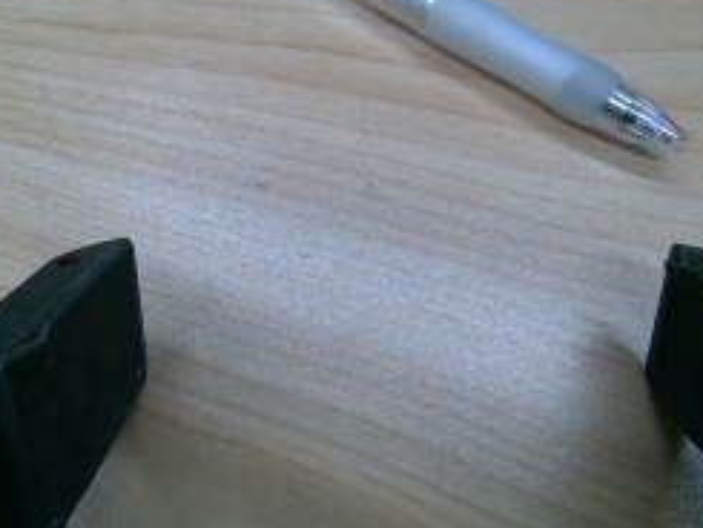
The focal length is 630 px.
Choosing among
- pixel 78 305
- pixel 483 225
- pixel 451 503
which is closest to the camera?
pixel 78 305

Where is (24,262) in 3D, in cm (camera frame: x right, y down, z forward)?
(-5.8, 0.0, 10.9)

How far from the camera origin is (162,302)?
106 mm

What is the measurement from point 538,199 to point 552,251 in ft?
0.04

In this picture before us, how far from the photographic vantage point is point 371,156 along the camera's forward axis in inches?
4.72

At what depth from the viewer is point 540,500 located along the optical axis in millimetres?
93

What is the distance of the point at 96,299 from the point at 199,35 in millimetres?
80

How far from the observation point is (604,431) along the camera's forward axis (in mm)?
98

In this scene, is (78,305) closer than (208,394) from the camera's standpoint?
Yes

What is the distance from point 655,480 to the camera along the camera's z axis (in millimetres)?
95

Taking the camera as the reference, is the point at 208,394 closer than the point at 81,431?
No

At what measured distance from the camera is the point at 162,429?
9.7cm

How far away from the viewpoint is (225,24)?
135 millimetres

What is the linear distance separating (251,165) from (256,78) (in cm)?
2.1

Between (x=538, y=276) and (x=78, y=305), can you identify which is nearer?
(x=78, y=305)

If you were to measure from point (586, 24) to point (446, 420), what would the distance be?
0.307ft

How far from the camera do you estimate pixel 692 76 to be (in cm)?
13.0

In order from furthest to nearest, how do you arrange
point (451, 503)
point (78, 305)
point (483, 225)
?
point (483, 225) > point (451, 503) > point (78, 305)

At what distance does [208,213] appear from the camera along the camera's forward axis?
0.11 metres

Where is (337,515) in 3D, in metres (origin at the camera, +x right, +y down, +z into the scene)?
(-0.002, 0.037, 0.092)

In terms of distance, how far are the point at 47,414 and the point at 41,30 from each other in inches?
4.06

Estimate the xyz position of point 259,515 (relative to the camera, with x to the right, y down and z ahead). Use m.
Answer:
(-0.014, 0.037, 0.092)

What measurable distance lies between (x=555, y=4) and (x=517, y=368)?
0.09m
